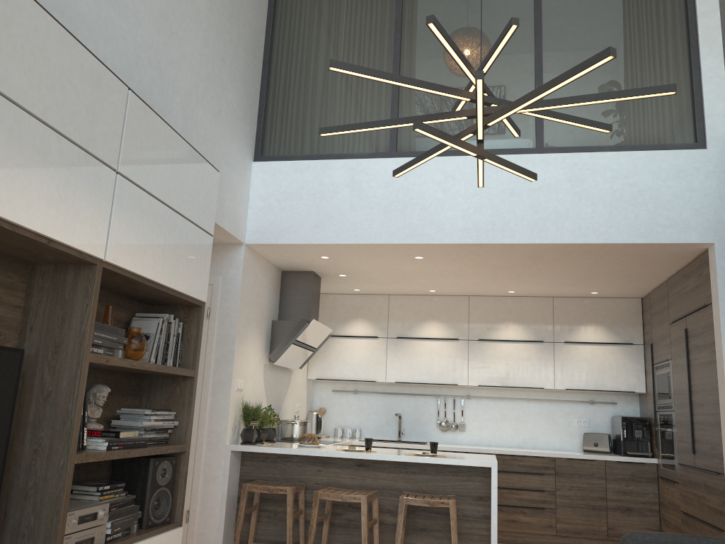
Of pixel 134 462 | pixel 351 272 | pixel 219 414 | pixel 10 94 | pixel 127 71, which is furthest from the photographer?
pixel 351 272

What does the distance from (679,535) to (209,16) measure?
417 centimetres

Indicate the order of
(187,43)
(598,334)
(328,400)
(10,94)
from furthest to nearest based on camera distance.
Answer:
(328,400)
(598,334)
(187,43)
(10,94)

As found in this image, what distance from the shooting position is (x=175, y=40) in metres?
3.88

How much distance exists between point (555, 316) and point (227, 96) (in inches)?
154

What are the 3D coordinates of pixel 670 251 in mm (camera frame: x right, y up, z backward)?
(2275, 149, -4633)

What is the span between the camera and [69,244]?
237cm

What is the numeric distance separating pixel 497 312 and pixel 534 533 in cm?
216

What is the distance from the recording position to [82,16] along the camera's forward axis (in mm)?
2981

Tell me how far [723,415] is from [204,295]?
3451 mm

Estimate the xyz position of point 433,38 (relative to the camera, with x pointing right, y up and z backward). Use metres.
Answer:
(0.59, 1.92, -5.17)

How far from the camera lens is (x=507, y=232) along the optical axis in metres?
4.65

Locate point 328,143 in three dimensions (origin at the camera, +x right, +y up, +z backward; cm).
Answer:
(-28, 105, -513)

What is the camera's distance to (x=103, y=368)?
3.02m

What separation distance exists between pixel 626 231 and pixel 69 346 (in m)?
3.69

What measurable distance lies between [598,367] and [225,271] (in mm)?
3808

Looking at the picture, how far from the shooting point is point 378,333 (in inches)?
267

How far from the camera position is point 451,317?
6666mm

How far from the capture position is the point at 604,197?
15.0ft

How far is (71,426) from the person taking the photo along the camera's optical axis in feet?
7.99

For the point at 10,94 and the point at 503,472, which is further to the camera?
the point at 503,472

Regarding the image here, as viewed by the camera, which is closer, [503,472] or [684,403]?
[684,403]

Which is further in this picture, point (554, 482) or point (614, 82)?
point (554, 482)
